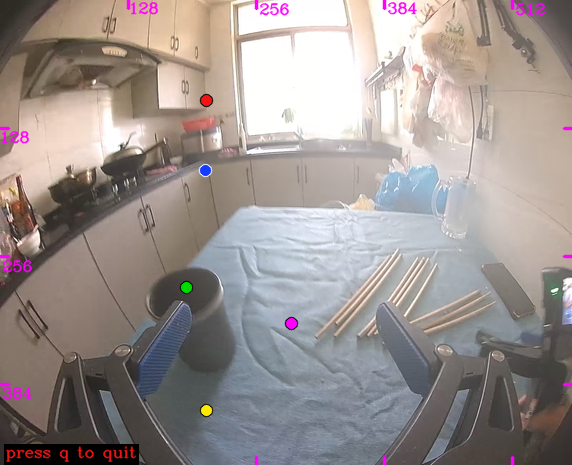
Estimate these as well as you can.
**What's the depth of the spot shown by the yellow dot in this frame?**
17 cm

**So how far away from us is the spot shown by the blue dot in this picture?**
154 cm

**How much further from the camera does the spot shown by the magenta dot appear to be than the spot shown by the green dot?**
6 cm

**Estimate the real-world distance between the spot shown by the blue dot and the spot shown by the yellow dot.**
163 cm

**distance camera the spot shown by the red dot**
179 cm

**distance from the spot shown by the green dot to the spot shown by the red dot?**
224 cm

